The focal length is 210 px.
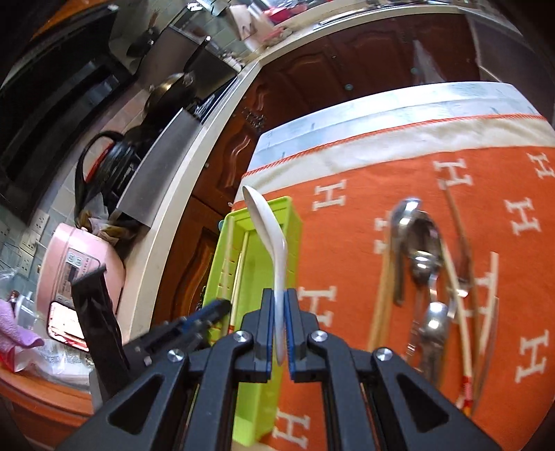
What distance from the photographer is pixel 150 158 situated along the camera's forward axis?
1.304ft

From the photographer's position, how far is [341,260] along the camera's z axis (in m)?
0.233

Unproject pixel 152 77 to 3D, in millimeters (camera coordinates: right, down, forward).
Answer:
(-653, -842, 712)

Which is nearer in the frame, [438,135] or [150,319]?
[438,135]

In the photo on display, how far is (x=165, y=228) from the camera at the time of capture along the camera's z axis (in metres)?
0.368

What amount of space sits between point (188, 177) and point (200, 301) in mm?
273

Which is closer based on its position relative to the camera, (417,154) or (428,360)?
(428,360)

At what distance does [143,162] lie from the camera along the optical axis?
382 mm

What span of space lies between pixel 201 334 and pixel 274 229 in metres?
0.109

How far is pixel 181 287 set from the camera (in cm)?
40.2

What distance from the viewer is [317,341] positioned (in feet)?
0.249

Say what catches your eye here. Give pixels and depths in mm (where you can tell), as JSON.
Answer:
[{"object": "tray", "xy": [292, 221], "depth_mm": 257}, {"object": "orange cloth", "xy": [346, 221], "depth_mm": 250}, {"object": "pink appliance", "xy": [79, 263]}, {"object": "white ceramic spoon", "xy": [265, 221]}]

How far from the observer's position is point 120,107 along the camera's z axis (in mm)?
691

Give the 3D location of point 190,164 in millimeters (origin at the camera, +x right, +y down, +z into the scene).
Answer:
(-197, -169, 429)

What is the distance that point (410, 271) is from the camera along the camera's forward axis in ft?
0.584

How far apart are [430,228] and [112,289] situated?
53.8 cm

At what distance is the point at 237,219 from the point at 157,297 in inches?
8.60

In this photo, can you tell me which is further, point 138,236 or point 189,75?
point 189,75
